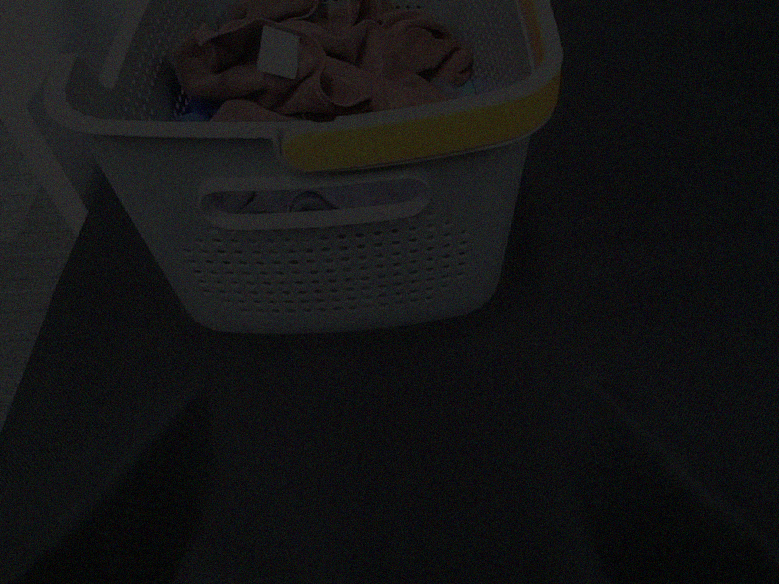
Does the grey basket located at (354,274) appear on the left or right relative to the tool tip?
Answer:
left
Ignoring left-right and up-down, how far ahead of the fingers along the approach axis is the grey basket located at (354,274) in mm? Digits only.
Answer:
240
